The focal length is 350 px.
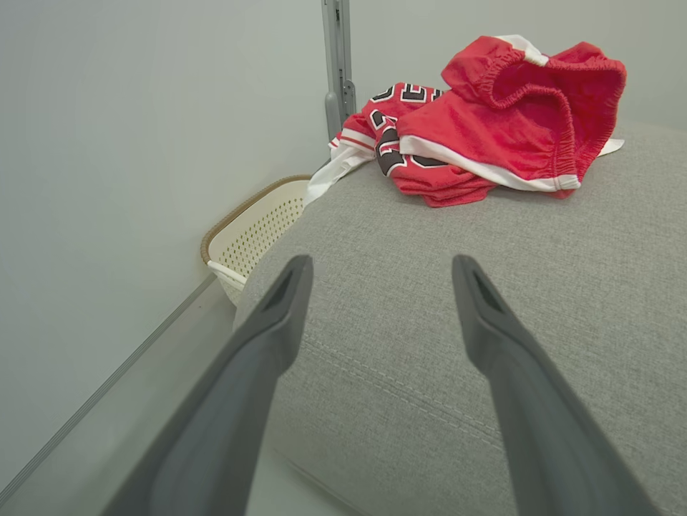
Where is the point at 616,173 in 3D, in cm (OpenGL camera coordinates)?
(27.2, 8.4, -32.0)

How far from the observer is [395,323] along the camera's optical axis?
0.806 feet

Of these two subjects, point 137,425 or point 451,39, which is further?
point 451,39

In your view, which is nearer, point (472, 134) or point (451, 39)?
point (472, 134)

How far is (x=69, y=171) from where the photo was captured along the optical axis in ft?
1.342

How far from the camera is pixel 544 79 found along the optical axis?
0.281 m

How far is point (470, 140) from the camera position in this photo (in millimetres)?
305

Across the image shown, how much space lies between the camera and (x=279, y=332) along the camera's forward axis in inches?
3.12

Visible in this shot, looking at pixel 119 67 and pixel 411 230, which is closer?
pixel 411 230

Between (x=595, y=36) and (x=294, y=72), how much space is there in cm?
59.7

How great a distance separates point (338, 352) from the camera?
250mm

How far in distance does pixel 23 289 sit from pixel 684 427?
0.594 meters

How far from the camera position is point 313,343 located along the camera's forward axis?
260 mm

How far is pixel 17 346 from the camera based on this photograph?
410mm

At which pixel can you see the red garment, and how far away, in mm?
(492, 122), 308 mm

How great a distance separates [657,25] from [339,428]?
83.4 cm

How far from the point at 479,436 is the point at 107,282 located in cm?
49.6

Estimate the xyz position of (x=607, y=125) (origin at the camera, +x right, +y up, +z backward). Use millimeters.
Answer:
(241, 122, -293)
